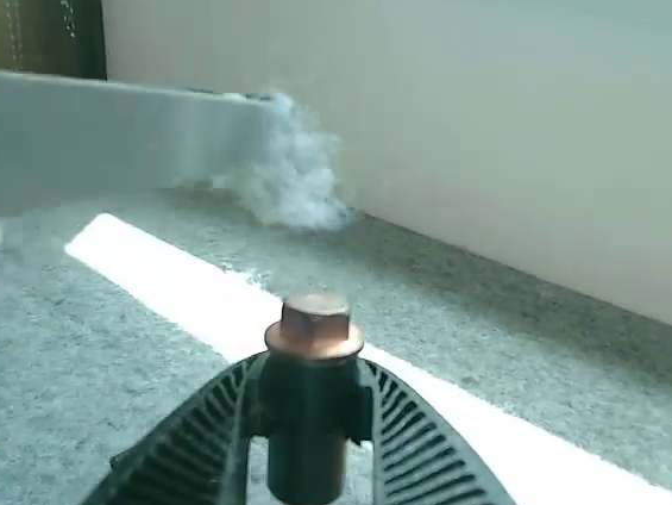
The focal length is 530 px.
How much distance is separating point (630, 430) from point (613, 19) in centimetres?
27.7

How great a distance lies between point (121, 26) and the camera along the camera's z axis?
67.0cm

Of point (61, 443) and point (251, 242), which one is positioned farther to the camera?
point (251, 242)

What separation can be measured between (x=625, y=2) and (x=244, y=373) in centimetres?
39.1

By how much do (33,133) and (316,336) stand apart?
0.208 feet

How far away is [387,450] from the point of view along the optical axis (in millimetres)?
94

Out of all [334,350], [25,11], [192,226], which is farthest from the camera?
[25,11]

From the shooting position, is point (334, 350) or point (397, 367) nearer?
point (334, 350)

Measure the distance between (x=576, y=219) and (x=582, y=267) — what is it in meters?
0.042

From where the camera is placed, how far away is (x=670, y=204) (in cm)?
39.9

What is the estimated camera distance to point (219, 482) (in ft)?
0.277

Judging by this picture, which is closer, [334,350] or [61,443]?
[334,350]

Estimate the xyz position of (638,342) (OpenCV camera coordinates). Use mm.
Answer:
(226, 67, 399)

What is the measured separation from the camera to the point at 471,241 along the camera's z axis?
49.9 centimetres

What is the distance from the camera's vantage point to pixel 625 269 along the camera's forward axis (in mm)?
433

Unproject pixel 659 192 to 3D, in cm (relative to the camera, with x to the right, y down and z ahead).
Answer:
(24.1, -4.5, 40.1)

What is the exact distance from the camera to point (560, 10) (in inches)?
15.61

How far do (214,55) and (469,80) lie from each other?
0.972ft

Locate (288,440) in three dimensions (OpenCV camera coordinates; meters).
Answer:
(-0.010, 0.041, 0.117)

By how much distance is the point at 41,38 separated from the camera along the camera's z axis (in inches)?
27.02

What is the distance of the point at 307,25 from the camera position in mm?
522

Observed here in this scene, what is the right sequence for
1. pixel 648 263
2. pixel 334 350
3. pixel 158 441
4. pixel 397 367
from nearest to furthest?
pixel 158 441 → pixel 334 350 → pixel 397 367 → pixel 648 263
